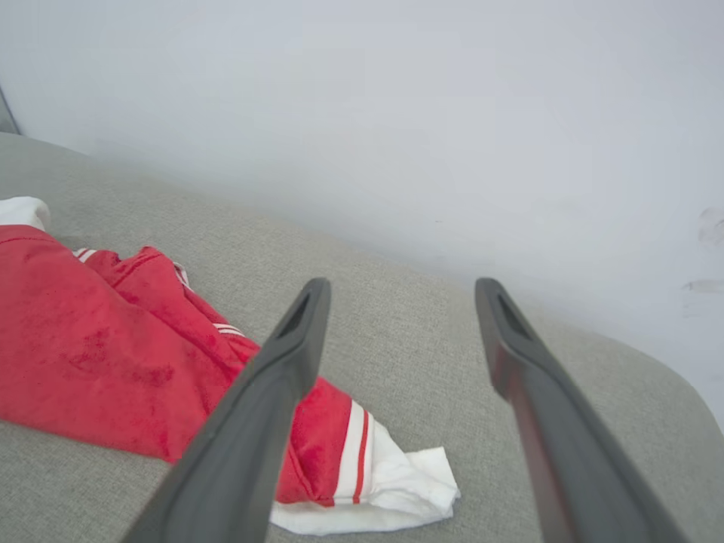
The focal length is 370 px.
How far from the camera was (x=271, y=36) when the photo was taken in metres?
0.51

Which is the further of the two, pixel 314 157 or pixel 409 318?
pixel 314 157

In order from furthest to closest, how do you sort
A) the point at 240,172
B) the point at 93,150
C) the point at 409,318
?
the point at 93,150 > the point at 240,172 > the point at 409,318

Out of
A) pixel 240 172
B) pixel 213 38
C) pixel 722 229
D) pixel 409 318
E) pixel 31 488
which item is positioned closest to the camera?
pixel 31 488

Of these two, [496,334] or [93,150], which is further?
[93,150]

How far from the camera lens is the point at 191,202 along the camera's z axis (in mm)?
490

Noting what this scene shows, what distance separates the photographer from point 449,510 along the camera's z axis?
22.3cm

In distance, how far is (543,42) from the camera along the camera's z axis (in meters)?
0.38

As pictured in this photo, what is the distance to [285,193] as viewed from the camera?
65.2 centimetres

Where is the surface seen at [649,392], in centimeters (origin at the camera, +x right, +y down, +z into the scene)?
(28.1, 11.9, 32.9)

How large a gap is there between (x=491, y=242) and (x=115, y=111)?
733mm

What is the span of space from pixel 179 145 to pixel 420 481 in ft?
2.31

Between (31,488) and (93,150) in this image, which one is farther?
(93,150)

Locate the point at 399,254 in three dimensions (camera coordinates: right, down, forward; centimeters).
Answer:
(6.4, -2.9, 62.0)

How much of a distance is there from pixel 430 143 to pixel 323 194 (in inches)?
8.10

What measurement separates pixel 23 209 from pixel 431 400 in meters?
0.36

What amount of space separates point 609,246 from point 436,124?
288 mm

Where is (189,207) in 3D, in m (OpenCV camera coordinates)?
(-0.213, -0.081, 0.477)

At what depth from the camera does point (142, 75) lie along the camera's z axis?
2.118ft

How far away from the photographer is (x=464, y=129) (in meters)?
0.47

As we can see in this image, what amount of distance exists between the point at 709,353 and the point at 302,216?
0.68 meters

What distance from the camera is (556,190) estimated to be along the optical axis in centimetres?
45.8

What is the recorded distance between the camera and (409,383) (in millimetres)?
300
